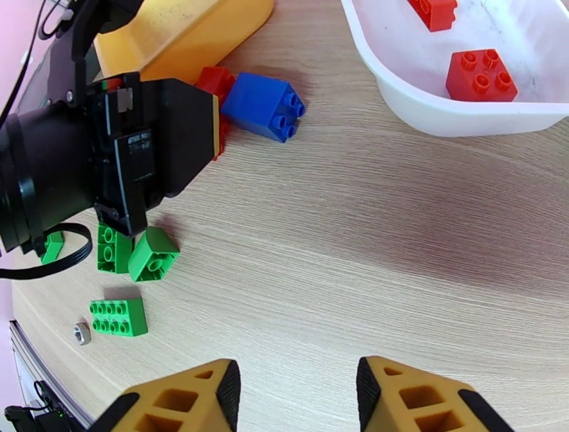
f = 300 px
**Question:** Taking x as the pixel column, increasing rightward, which object would argmin over x return: the red lego near 479,77 or the blue lego near 263,105?
**Answer:** The blue lego.

**Question:** In a mirrored, selfie-style preview of this shot, which way from the red lego near 479,77 is the blue lego near 263,105: right or left?
**Answer:** Right.

